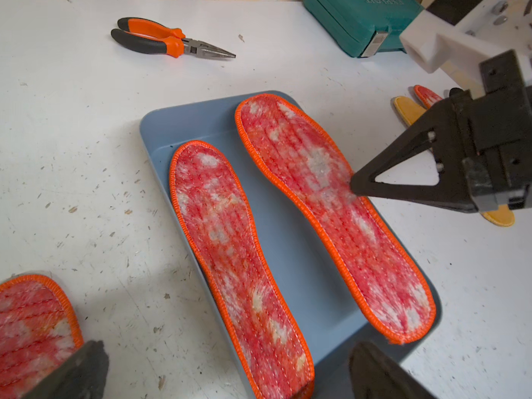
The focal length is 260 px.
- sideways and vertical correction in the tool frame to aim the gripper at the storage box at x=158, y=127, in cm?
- left: 7.1 centimetres, then up: 4.1 centimetres
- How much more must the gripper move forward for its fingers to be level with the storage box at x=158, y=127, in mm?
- 198 millimetres
